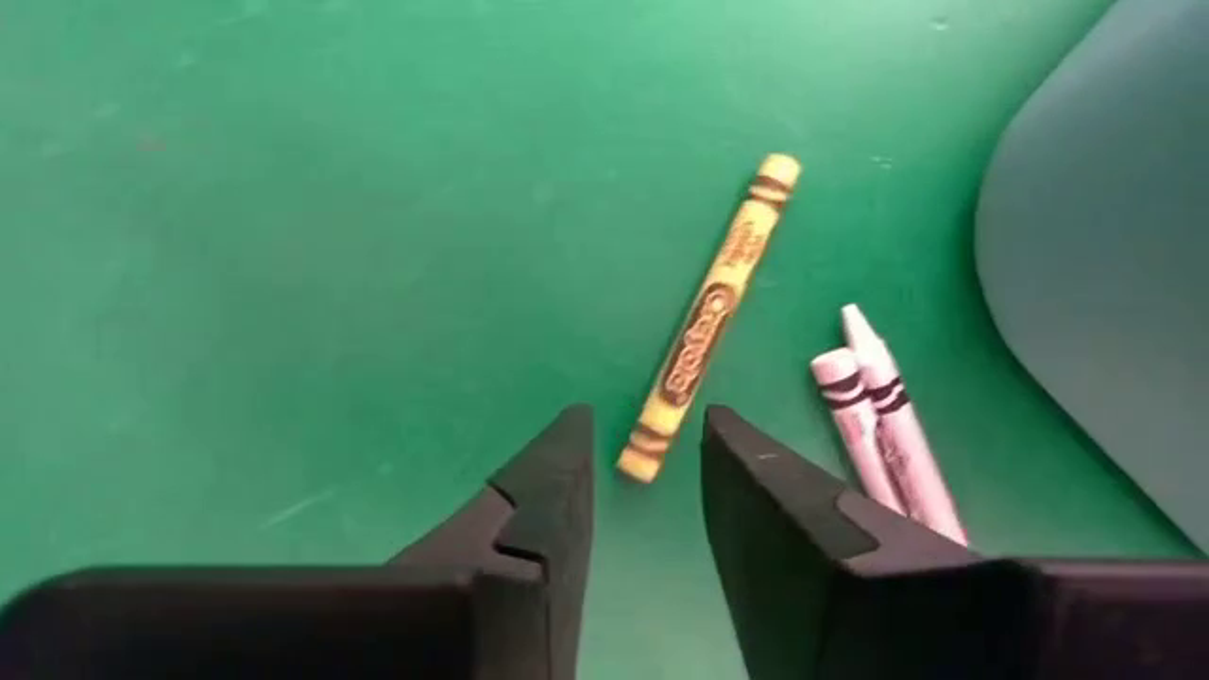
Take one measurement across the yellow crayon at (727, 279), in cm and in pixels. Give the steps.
Actual size ~ 8.0 cm
Edge pixels: (632, 477), (787, 155)
Size in the image = sqrt((787 - 632)**2 + (477 - 155)**2) = 357 px
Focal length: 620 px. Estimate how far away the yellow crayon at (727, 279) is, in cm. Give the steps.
Depth = focal length * actual size / size in the image = 620 * 8.0 / 357 = 13.9 cm
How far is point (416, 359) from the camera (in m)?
0.135
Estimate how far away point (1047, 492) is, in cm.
15.0
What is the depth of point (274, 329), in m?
0.131
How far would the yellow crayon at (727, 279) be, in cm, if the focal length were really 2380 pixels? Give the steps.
Depth = focal length * actual size / size in the image = 2380 * 8.0 / 357 = 53.3 cm
